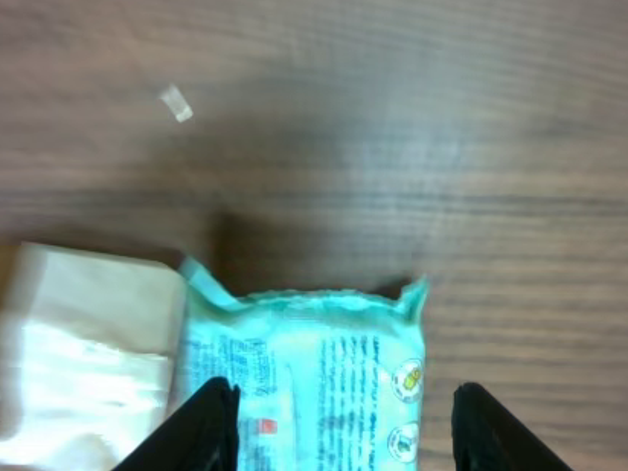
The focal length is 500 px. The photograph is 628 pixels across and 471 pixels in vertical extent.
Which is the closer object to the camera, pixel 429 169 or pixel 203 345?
pixel 203 345

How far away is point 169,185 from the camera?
0.562ft

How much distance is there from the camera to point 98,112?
0.555 ft

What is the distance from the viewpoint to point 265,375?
151 millimetres

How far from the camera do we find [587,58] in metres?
0.170

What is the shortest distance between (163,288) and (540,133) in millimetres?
142

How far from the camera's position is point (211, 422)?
0.262 ft

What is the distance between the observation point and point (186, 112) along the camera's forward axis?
16.9cm

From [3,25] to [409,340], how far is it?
16.4cm

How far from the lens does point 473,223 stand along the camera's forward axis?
0.570 feet

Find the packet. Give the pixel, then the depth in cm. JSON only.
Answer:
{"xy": [310, 387], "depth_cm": 15.1}

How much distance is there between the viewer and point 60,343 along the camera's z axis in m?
0.158

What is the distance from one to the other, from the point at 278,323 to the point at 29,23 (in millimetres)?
127

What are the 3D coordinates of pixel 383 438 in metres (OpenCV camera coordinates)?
(0.022, 0.063, 0.153)

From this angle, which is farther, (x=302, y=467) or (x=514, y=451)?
(x=302, y=467)

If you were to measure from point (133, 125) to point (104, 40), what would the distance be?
0.095 ft

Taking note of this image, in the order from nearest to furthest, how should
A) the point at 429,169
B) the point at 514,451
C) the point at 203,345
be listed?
1. the point at 514,451
2. the point at 203,345
3. the point at 429,169

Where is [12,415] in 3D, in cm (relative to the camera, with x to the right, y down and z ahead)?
(-9.3, 5.6, 16.3)
